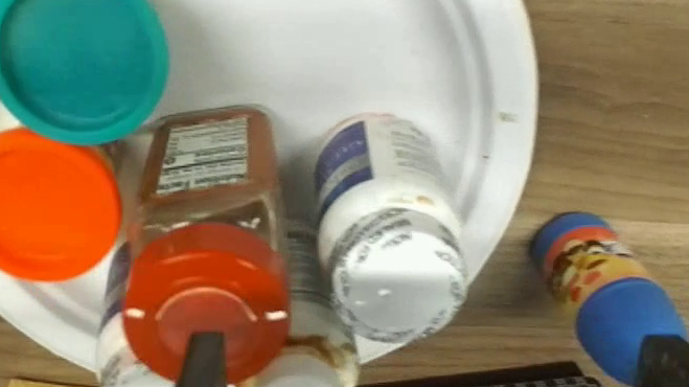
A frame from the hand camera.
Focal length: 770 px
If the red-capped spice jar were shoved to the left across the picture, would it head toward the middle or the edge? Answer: the edge
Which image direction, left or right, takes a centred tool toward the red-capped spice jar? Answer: left
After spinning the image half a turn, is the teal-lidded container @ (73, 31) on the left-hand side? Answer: no
